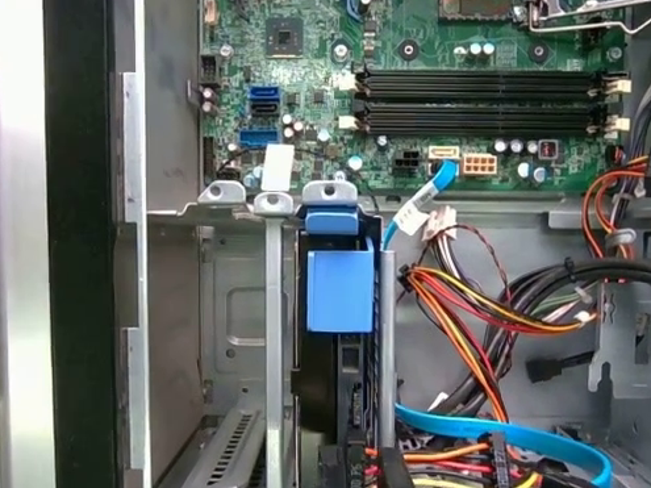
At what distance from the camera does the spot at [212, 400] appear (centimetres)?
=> 31.9 centimetres
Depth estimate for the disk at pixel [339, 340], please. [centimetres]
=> 17.1 centimetres
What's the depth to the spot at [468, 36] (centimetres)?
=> 30.3 centimetres
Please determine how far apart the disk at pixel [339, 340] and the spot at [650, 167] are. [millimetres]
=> 200 millimetres
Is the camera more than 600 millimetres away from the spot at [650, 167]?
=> No
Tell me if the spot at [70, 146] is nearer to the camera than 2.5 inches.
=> No
